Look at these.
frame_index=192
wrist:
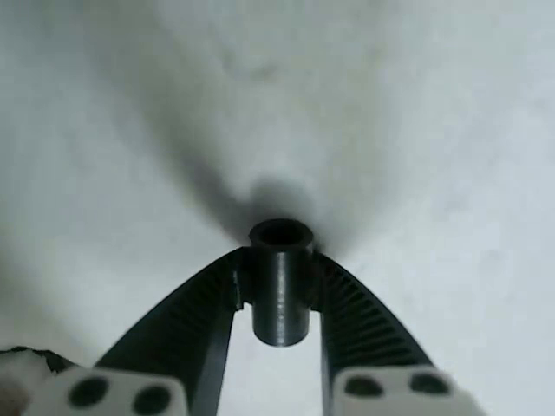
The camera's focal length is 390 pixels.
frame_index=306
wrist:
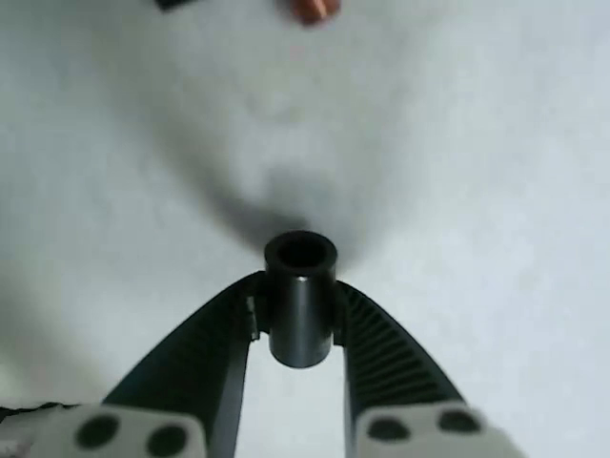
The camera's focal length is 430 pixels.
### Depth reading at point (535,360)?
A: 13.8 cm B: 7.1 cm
A

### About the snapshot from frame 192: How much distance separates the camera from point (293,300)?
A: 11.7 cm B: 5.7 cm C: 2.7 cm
A

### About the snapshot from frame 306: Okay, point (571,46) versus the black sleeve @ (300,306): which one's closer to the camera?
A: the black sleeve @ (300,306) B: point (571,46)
B

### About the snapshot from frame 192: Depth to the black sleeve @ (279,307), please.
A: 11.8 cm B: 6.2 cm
A

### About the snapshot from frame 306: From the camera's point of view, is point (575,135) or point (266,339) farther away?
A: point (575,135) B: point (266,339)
B

